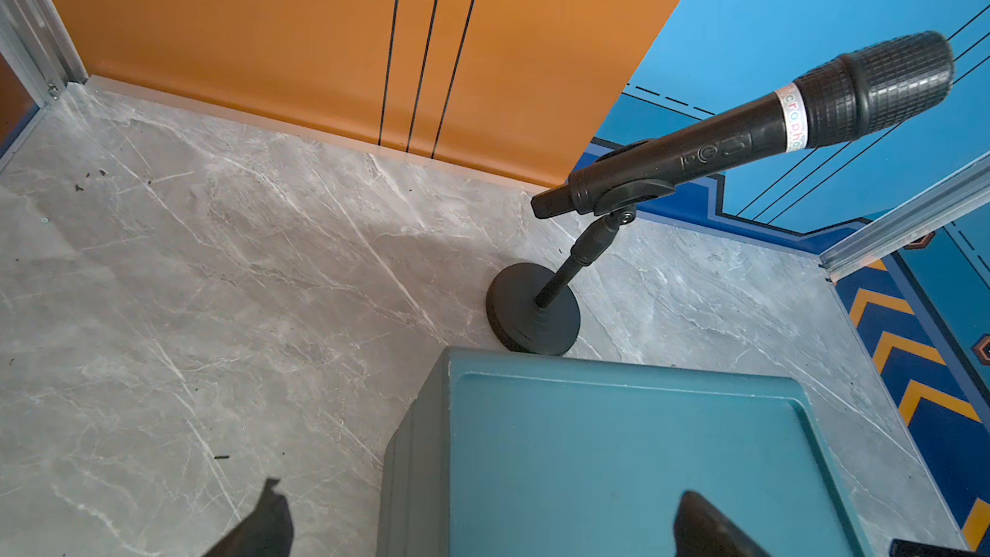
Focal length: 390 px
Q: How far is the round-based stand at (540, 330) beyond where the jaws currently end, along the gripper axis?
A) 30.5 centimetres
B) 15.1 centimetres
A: A
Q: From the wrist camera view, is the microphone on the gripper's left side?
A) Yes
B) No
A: B
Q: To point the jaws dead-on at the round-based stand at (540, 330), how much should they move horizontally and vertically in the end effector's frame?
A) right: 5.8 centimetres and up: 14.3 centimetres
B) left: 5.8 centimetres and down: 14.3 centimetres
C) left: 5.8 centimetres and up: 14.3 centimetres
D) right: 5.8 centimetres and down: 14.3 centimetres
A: D
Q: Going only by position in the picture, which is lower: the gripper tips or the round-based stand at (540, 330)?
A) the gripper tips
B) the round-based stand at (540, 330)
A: A
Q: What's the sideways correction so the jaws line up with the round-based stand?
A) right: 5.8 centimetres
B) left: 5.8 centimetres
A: A
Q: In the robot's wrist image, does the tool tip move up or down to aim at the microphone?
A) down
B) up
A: B
